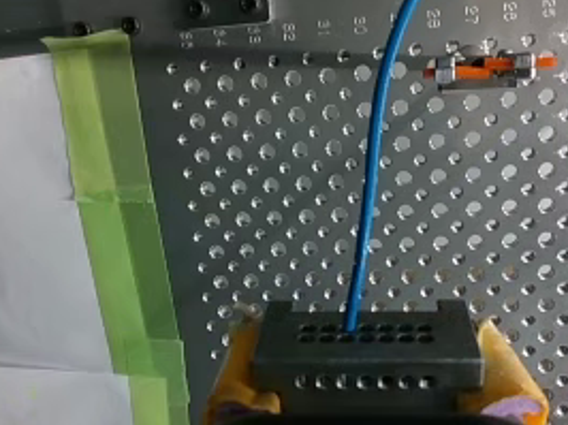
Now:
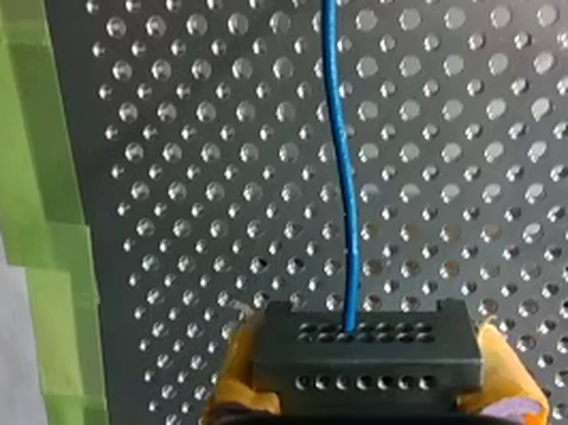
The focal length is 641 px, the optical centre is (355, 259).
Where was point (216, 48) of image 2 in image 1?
[287, 201]
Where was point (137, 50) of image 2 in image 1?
[224, 205]
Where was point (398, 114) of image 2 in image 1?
[433, 247]
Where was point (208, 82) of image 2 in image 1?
[280, 227]
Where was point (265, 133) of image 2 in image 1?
[326, 264]
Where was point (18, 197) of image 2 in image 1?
[124, 319]
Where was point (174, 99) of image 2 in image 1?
[253, 240]
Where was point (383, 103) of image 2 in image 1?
[421, 239]
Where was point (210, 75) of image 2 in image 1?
[282, 222]
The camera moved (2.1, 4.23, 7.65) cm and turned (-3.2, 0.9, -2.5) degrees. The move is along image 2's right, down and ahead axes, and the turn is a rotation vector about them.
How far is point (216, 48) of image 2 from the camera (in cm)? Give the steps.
Match in image 1: (287, 201)
Lens distortion: small
Corrected for the turn = (287, 201) rotated by (3.2, -0.9, 2.5) degrees = (280, 161)
Shift in y = 161 - 48 = 113 px
Pixels from centre = 161 - 259 = -98 px
Depth = (focal length * move down - pixels from centre * move ahead) / shift = (641 * 4.23 - (-98) * 7.65) / 113 = (2711.43 - (-749.7)) / 113 = 3461.13 / 113 = 30.6 cm
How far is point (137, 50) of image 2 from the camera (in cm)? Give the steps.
Match in image 1: (224, 205)
Lens distortion: small
Corrected for the turn = (224, 205) rotated by (3.2, -0.9, 2.5) degrees = (216, 163)
Shift in y = 163 - 50 = 113 px
Pixels from centre = 163 - 259 = -96 px
Depth = (focal length * move down - pixels from centre * move ahead) / shift = (641 * 4.23 - (-96) * 7.65) / 113 = (2711.43 - (-734.4)) / 113 = 3445.83 / 113 = 30.5 cm
